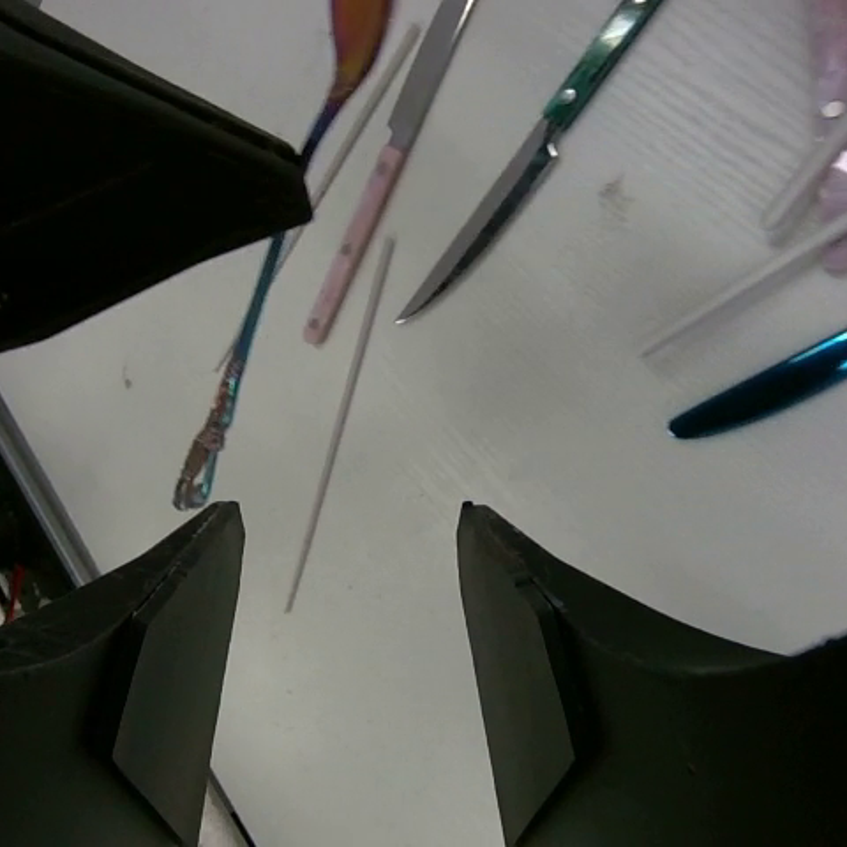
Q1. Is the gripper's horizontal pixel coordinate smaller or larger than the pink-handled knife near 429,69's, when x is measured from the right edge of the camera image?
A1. larger

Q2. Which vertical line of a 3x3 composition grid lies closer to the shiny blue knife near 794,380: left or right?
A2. right

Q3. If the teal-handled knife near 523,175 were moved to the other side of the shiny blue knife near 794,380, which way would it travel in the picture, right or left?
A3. right

